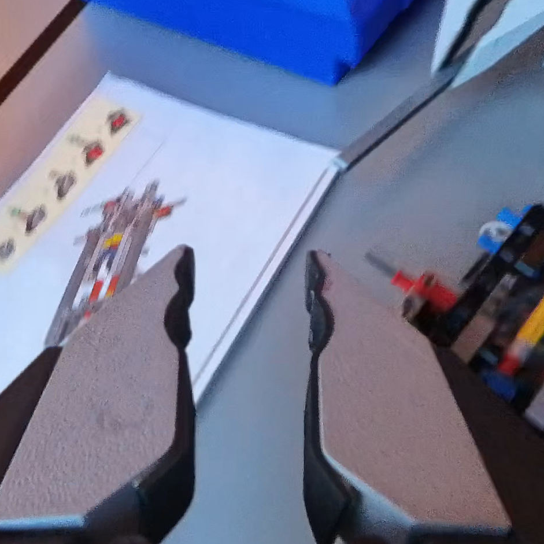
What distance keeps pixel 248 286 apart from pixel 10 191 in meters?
0.183

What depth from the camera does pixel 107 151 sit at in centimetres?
31.8

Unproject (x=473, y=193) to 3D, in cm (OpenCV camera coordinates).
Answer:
(11.4, -4.3, 27.2)

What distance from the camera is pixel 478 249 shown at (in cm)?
25.4

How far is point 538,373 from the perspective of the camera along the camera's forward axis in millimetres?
175

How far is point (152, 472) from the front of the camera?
67mm

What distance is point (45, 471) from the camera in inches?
2.61

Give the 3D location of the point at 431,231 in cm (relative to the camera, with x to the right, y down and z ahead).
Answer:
(8.7, -2.1, 26.3)

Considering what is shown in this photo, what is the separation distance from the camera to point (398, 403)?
0.081 metres

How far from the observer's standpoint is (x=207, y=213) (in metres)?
0.283

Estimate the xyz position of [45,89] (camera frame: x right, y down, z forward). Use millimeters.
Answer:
(-177, -140, 364)

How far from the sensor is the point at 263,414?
0.734 ft

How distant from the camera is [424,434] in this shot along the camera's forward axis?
0.075 m
